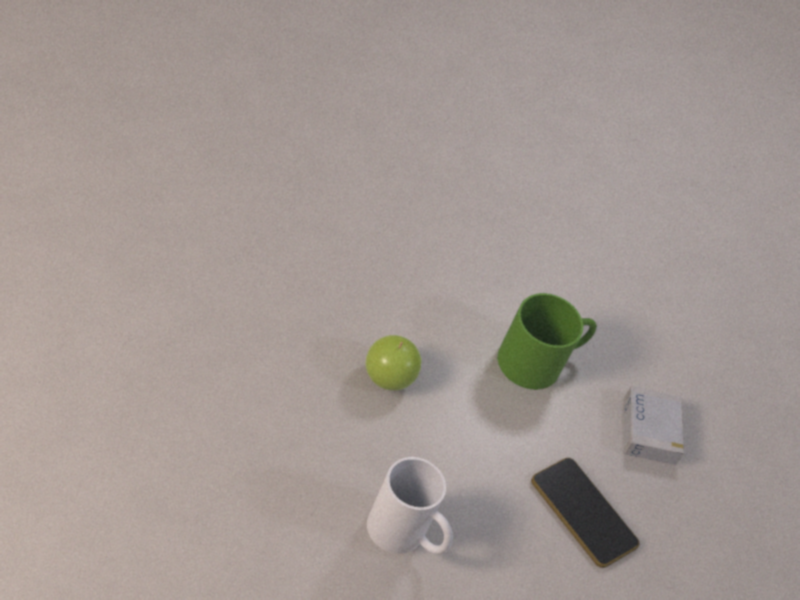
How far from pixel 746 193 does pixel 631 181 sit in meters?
0.184

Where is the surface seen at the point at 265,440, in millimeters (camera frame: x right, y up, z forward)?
(-161, -168, 1923)

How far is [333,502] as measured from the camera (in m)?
1.893

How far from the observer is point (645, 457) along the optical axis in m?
2.042

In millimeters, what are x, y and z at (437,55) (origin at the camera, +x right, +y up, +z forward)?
(57, 369, 2424)

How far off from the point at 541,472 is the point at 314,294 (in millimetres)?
373

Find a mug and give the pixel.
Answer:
(404,520)

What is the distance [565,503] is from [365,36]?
0.825 m

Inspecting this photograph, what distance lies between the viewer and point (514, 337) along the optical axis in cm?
203.0

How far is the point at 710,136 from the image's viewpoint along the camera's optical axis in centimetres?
246.1

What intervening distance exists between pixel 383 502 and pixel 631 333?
516 millimetres

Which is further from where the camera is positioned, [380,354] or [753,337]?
[753,337]

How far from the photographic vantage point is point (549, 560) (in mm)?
1916

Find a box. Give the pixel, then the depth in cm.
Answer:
(653, 425), 204.5 cm

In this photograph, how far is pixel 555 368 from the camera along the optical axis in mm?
2042

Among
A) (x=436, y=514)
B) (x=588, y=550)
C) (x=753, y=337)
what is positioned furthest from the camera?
(x=753, y=337)

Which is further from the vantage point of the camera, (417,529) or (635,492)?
(635,492)

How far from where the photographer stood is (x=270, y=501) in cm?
187.3

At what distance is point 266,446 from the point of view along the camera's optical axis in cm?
191.8
